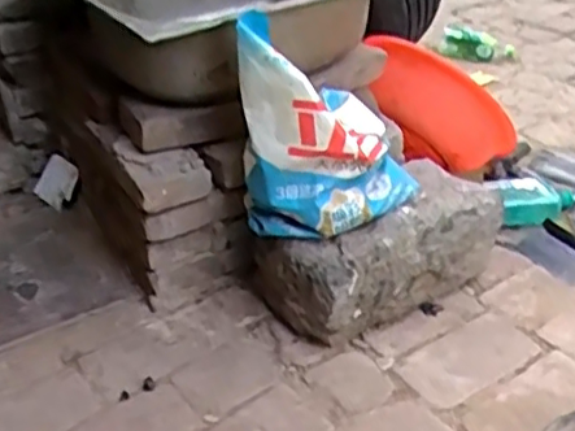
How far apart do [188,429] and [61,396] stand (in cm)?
20.7

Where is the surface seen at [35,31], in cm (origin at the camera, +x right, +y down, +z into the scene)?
(-41.8, -30.5, 126.4)

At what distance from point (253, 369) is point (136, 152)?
0.370m

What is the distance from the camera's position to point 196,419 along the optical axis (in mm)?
1064

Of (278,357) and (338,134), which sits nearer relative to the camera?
(338,134)

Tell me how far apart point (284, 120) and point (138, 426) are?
46.2cm

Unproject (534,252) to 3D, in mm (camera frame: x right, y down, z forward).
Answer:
(452, 68, 1412)

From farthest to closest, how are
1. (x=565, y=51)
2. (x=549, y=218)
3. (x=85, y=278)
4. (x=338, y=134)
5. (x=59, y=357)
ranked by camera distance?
(x=565, y=51)
(x=549, y=218)
(x=85, y=278)
(x=59, y=357)
(x=338, y=134)

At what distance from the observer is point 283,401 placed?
110.1 cm

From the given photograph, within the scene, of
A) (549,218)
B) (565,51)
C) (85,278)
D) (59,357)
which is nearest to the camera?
(59,357)

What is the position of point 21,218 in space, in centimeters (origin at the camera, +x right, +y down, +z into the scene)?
(-49.0, 0.6, 140.3)

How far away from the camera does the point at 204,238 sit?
4.001 feet

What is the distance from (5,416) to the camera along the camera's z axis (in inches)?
42.78

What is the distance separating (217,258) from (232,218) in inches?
3.43

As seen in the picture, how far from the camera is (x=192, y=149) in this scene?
1153 millimetres

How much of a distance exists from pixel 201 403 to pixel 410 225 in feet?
1.330

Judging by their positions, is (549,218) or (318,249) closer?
(318,249)

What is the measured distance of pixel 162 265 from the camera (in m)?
1.223

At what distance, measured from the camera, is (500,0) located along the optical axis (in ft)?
7.863

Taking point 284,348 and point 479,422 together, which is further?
point 284,348

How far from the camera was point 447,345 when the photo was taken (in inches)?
47.11

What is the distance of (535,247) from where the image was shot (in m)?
1.420

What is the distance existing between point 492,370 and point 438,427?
145 millimetres
